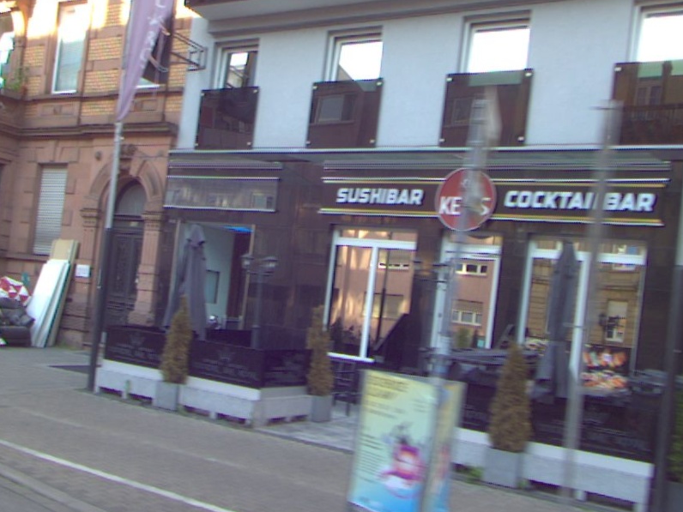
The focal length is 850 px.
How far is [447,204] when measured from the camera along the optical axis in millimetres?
14190

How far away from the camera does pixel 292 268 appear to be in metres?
15.7

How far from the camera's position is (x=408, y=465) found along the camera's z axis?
17.1ft

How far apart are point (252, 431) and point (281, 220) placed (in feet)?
20.1

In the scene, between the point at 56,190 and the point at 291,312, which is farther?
the point at 56,190

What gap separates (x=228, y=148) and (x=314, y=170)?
216 centimetres

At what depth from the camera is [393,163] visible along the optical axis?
48.6ft

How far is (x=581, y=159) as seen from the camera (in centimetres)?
1331

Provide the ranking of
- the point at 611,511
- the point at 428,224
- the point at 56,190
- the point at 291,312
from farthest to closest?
1. the point at 56,190
2. the point at 291,312
3. the point at 428,224
4. the point at 611,511

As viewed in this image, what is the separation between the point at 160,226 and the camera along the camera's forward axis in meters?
17.5

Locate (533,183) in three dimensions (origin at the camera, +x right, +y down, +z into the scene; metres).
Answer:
(2.95, -1.05, 13.54)

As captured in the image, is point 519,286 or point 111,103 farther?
point 111,103

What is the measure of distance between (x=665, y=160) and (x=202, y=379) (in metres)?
7.31

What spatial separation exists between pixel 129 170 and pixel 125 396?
7.35 metres

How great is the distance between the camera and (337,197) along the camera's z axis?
15.4 metres

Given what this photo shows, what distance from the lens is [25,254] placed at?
64.9 ft

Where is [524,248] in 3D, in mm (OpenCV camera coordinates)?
(2850, -97, 13595)

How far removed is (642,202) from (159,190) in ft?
31.3

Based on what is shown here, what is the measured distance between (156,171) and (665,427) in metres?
12.2

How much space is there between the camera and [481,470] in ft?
29.8

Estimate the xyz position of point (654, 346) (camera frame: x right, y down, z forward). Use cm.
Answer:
(446, 127, 1244)

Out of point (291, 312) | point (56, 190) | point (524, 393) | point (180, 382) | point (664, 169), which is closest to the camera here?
point (524, 393)

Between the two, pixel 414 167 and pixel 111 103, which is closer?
pixel 414 167
